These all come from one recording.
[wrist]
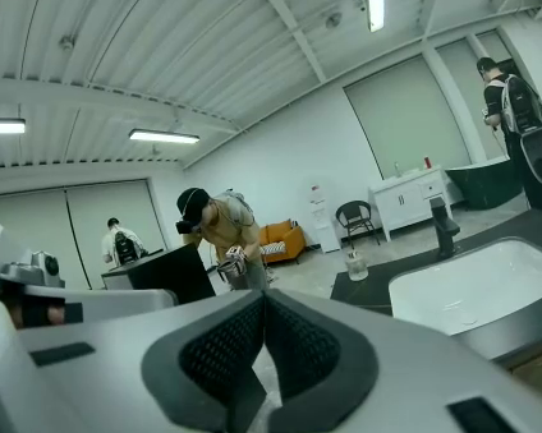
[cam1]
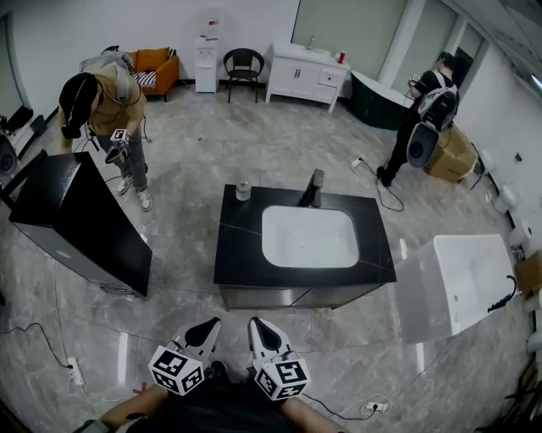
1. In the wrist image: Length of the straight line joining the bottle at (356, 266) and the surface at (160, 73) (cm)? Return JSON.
{"answer_cm": 251}
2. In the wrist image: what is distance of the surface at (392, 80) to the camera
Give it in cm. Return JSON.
{"answer_cm": 243}
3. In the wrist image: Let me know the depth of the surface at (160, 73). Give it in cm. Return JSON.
{"answer_cm": 161}
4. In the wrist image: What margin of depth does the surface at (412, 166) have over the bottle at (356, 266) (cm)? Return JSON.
{"answer_cm": 203}
